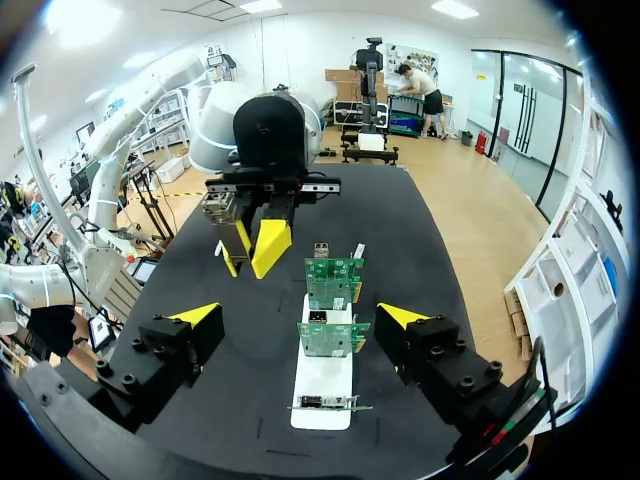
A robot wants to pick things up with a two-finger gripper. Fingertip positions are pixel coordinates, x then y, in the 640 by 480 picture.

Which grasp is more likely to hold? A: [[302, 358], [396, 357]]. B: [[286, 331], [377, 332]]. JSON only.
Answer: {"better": "B", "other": "misses"}

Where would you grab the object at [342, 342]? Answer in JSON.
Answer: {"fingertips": [[326, 358], [335, 304]]}

